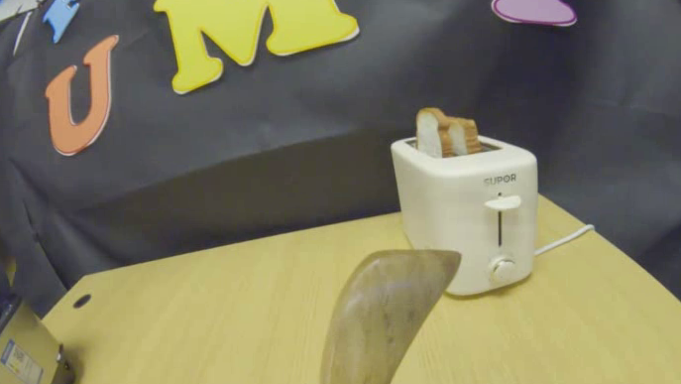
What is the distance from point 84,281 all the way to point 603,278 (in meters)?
1.116

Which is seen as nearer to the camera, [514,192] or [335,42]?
[514,192]

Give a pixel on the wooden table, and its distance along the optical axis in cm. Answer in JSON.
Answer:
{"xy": [229, 327], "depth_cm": 34.8}

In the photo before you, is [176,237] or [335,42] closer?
[335,42]

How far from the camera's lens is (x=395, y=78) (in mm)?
471

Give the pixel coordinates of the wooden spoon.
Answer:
(368, 337)

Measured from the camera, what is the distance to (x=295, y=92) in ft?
1.660

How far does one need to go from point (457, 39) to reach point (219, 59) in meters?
0.381

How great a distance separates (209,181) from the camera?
57.8 cm

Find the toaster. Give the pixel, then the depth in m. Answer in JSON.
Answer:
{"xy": [472, 213], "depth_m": 0.275}

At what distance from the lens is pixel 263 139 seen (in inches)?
21.21

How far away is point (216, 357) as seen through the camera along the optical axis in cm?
29.6

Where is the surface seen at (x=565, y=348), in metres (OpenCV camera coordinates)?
(0.199, 0.137, 0.202)

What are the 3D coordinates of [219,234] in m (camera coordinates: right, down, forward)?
(-0.244, 0.087, 0.626)

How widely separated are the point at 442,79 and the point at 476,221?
0.294 meters

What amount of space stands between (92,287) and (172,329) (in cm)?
46.9

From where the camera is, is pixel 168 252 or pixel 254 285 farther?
pixel 168 252

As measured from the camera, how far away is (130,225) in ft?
2.128

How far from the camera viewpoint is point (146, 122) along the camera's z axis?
1.870 ft

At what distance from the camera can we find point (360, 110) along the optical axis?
19.63 inches
